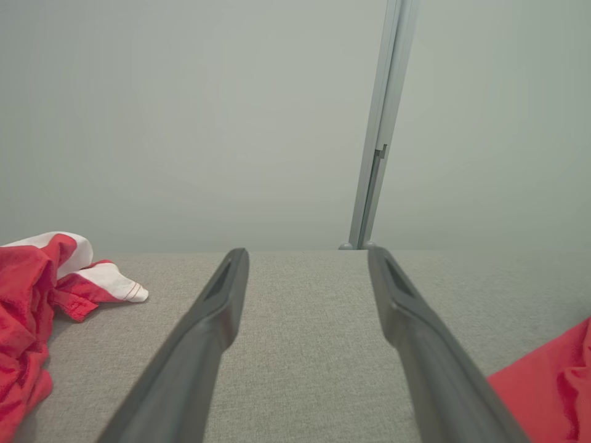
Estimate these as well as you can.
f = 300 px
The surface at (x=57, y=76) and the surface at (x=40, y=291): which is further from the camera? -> The surface at (x=57, y=76)
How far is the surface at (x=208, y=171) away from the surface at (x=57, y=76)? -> Roughly 0.322 metres
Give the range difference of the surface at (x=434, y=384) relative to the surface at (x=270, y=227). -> Roughly -0.708 metres
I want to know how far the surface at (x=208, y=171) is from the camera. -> Roughly 0.689 metres
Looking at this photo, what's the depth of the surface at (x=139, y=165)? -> Roughly 0.662 metres
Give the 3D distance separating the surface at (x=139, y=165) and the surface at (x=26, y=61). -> Roughly 0.262 metres
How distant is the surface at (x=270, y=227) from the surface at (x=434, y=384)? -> Roughly 0.714 metres
